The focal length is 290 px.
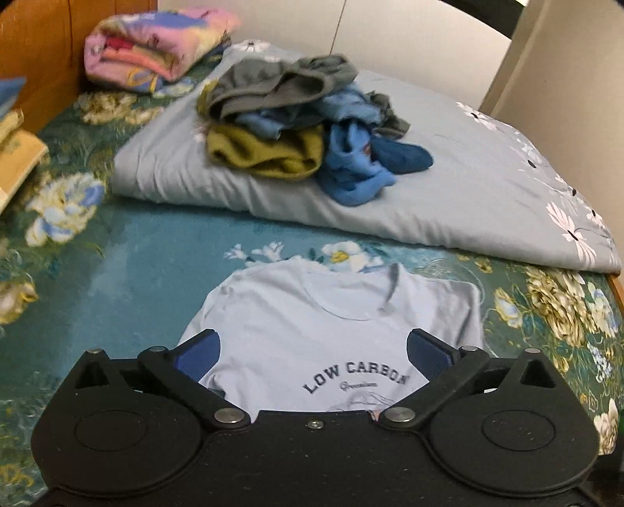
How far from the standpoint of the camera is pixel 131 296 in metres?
0.33

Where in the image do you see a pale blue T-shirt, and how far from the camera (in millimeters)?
(312, 316), 374 millimeters

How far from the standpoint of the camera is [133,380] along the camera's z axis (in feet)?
0.26

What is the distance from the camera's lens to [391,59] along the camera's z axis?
133.6 cm

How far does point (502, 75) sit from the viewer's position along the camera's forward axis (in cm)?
234.8

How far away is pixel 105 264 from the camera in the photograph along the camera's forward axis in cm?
34.7

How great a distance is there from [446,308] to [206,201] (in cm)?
41.2

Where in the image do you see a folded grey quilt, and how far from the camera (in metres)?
(468, 194), 0.573 metres

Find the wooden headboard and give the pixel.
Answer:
(46, 54)

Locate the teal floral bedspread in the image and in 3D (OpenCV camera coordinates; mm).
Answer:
(129, 273), at (-266, 19, 350)

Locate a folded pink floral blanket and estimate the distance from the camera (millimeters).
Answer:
(152, 51), 624 millimeters

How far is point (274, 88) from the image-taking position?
0.41m

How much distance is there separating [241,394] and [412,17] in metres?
1.79

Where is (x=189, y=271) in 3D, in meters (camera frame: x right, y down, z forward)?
(-0.177, 0.016, 0.377)

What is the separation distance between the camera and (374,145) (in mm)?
493

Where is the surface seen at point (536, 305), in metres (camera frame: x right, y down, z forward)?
(0.455, 0.096, 0.473)

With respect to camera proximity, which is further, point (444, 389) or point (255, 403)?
point (255, 403)

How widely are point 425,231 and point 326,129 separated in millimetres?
243

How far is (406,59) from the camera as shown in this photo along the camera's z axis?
4.349 feet

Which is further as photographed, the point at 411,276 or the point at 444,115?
the point at 444,115

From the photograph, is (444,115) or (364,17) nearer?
(444,115)

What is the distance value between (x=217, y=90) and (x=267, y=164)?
20.9 centimetres
